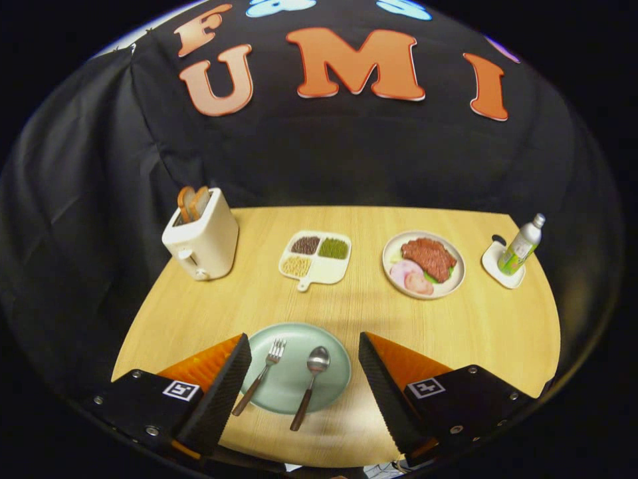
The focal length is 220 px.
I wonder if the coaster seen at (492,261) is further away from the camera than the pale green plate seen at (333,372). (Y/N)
Y

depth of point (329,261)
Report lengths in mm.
518 millimetres

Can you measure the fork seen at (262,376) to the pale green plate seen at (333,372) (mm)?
126 millimetres

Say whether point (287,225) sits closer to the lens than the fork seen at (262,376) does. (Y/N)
N

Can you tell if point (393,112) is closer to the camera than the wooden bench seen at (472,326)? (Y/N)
N

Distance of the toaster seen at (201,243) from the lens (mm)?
417 millimetres

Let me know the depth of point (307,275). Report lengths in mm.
486 millimetres

